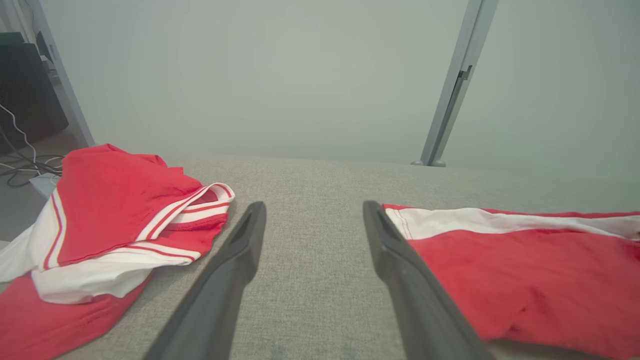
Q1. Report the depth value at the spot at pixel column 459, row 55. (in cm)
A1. Approx. 58.8 centimetres.

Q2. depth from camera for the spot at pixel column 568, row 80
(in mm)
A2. Approx. 607 millimetres.

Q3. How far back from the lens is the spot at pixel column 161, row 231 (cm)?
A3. Approx. 23.9 centimetres.

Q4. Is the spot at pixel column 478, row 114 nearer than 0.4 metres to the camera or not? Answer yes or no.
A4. No.

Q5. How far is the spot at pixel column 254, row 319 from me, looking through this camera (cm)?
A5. Approx. 18.4 centimetres.

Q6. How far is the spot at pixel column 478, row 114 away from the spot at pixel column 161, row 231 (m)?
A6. Approx. 0.780 metres.

